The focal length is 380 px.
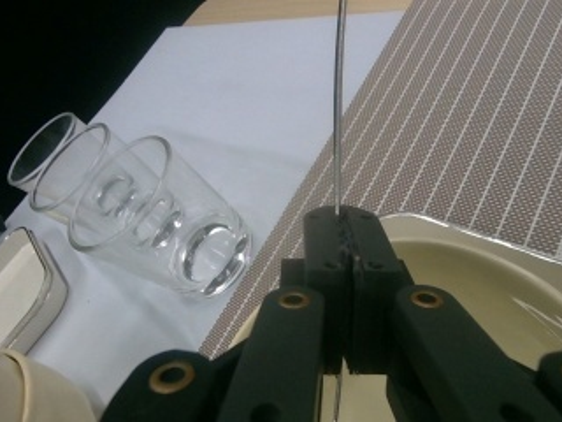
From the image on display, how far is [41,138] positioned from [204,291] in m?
0.217

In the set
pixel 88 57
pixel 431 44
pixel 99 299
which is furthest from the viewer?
pixel 88 57

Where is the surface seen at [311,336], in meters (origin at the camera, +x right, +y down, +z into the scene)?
(0.005, 0.020, 0.062)

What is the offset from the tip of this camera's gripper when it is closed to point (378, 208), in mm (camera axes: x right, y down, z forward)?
(41, -10, 105)

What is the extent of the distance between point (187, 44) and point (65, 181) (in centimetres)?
28.6

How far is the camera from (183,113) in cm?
40.6

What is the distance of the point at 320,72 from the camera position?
1.040 feet

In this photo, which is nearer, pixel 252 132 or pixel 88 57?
pixel 252 132

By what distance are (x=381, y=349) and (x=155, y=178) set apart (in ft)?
0.671

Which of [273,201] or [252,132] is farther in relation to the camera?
[252,132]

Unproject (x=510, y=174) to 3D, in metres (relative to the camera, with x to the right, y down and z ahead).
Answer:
(0.116, -0.018, 0.185)

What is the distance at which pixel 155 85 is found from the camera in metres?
0.484

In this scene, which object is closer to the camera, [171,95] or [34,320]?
[34,320]

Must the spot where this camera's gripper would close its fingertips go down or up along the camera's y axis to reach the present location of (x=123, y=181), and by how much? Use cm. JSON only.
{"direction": "up", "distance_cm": 2.7}

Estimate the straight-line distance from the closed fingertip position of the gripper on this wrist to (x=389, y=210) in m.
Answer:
0.111

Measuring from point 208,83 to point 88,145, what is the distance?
15.6cm

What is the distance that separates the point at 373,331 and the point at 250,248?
0.578 feet

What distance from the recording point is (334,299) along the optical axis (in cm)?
8.0

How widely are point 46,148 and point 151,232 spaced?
207 millimetres

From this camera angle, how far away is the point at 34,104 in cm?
59.8

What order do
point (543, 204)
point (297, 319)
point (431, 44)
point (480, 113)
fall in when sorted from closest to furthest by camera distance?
point (297, 319) < point (543, 204) < point (480, 113) < point (431, 44)

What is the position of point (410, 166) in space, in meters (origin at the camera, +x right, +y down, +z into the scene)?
(0.076, -0.026, 0.220)

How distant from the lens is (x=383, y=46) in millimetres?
291

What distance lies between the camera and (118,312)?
29.0cm

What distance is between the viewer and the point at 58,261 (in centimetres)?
37.7

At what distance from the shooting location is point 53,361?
0.985 ft

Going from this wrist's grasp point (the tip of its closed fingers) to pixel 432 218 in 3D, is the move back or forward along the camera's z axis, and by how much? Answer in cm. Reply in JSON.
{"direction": "forward", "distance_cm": 6.5}
